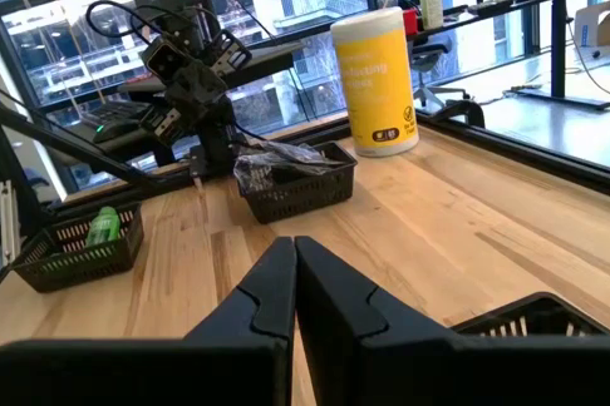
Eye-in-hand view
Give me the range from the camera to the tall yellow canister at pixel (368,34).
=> I'd say 57.9cm.
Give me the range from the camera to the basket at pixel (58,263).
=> I'd say 50.4cm.
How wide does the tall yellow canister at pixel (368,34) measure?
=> About 9.8cm, judging by the image.
